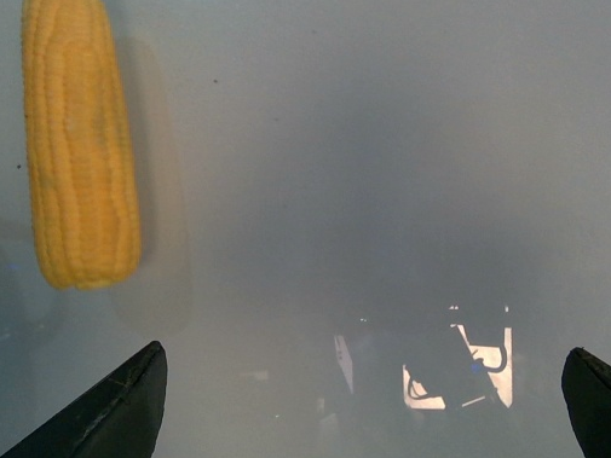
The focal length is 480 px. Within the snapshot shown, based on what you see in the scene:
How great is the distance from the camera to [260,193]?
10.42 inches

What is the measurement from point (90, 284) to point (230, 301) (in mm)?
71

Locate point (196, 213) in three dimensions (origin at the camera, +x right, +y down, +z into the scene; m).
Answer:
(-0.060, -0.008, 0.271)

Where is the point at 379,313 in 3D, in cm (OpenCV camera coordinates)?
(3.9, 4.4, 24.9)

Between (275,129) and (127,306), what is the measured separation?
0.428ft

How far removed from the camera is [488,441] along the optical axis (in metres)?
0.236

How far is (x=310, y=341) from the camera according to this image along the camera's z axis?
0.257 m

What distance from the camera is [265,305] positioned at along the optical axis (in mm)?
262

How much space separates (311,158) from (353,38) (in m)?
0.067

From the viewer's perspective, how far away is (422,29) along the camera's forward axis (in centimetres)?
25.2

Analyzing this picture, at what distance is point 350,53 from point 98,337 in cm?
21.3

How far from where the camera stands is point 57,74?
23.5 cm

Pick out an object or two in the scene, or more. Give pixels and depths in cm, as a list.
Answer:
- corn (80, 128): 23.4 cm

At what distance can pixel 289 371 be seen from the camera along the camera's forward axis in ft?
0.849

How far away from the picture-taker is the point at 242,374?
10.39 inches
